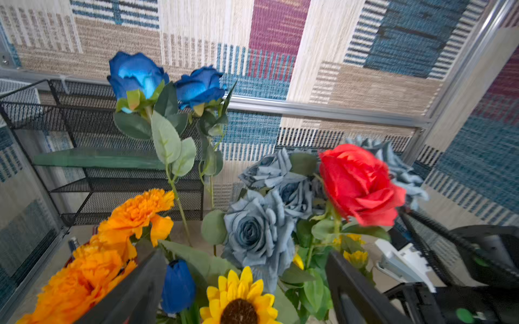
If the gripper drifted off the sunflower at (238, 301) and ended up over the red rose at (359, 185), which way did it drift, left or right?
right
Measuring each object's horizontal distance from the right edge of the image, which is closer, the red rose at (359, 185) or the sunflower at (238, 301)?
the red rose
